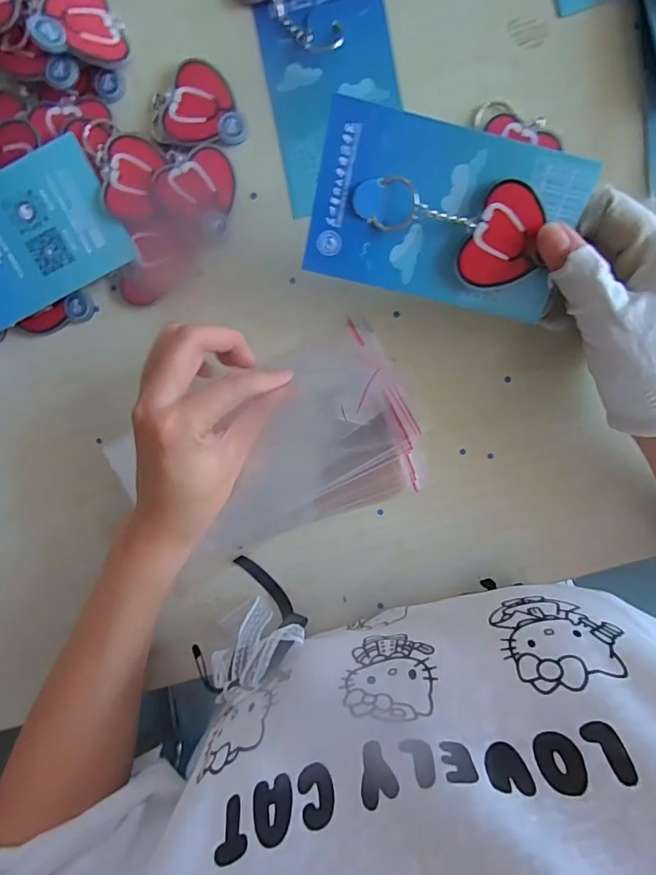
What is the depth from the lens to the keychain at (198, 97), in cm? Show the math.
Opposite edges: (151, 121), (244, 121)
Physical size across the view ≈ 5.8 cm
Apparent size = 244 − 151 = 93 px
Focal length ≈ 450 px
Depth = focal length × physical size ÷ apparent size = 450 × 5.8 ÷ 93 = 28.1 cm
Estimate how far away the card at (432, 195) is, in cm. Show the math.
Opposite edges: (323, 148), (582, 214)
Physical size across the view ≈ 13.6 cm
Apparent size = √((582 − 323)² + (214 − 148)²) = 267 px
Depth = focal length × physical size ÷ apparent size = 450 × 13.6 ÷ 267 = 22.9 cm
